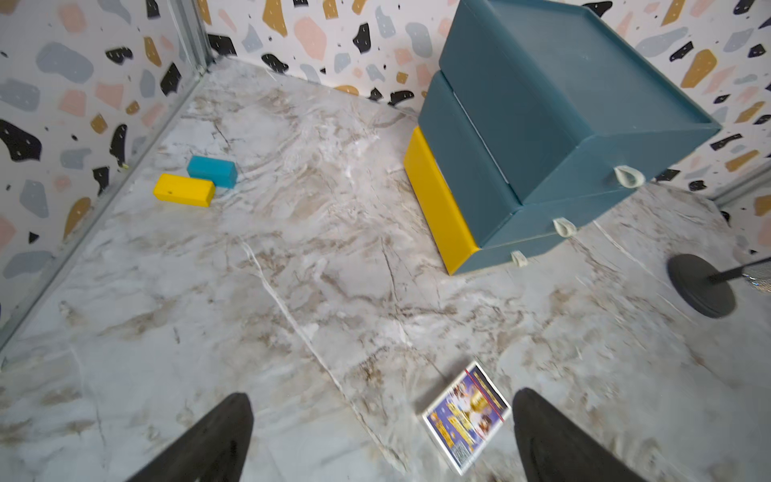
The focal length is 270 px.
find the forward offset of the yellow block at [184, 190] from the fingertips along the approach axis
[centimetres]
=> 26.2 centimetres
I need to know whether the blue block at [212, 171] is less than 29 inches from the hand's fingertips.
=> yes
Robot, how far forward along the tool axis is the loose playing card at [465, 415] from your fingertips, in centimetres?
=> 11.5 centimetres
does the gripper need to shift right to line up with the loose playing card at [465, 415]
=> yes
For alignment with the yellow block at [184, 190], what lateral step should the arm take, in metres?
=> 0.242 metres left
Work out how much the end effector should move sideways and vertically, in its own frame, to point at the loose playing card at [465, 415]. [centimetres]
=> 8.7 centimetres right, 18.3 centimetres down
